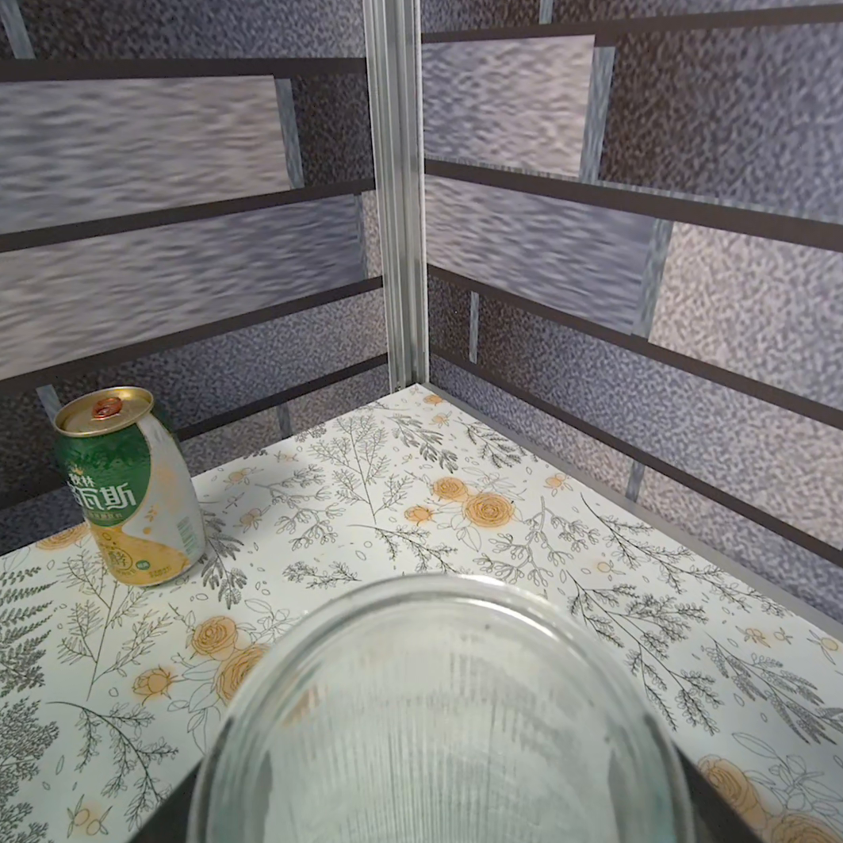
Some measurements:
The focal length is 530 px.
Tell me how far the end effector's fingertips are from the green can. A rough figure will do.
approx. 287 millimetres
